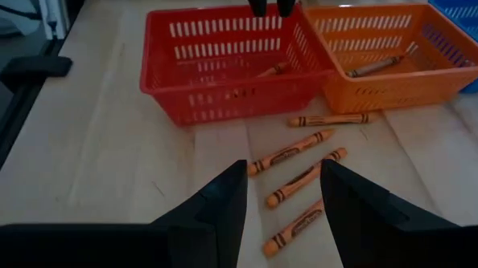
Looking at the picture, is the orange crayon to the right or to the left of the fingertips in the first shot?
Right.
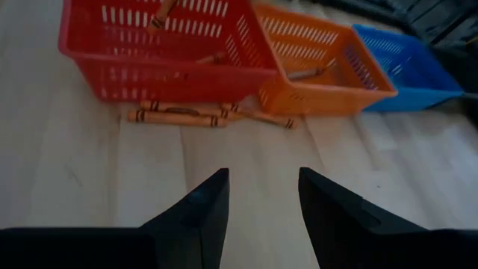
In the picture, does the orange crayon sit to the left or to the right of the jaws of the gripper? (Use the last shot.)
Left.
